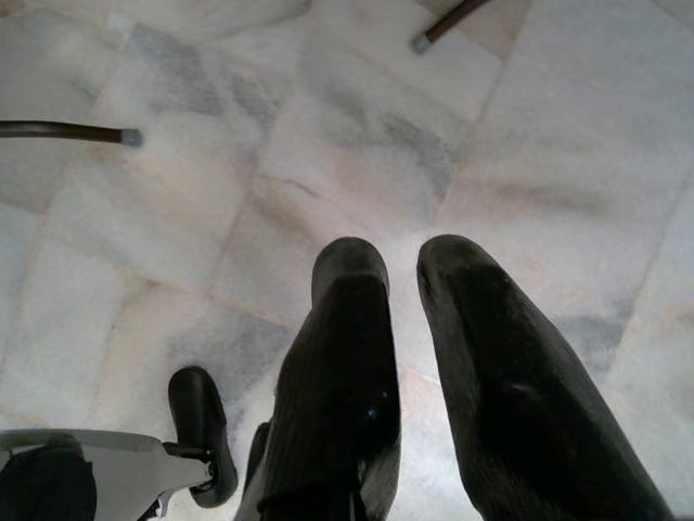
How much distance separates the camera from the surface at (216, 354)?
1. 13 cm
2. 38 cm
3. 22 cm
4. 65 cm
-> 4
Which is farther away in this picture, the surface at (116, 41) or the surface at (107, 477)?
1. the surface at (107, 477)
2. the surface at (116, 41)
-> 2
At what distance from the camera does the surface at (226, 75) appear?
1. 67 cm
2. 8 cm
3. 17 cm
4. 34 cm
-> 1
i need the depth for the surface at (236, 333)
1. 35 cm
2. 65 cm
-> 2
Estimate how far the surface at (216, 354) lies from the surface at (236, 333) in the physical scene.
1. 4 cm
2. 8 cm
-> 1
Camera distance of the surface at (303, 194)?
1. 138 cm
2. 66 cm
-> 2
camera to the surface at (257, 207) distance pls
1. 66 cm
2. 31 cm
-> 1
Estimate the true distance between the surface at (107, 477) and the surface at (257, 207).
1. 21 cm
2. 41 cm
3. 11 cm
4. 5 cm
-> 2
